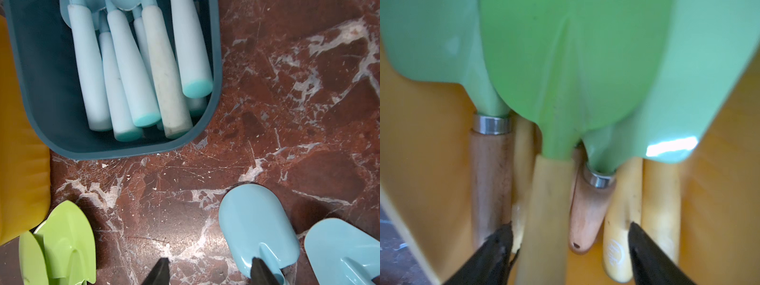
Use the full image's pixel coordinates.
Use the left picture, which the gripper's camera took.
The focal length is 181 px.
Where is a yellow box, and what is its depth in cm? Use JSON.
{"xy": [18, 167], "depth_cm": 19.0}
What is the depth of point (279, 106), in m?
0.184
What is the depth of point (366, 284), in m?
0.181
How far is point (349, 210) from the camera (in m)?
0.186
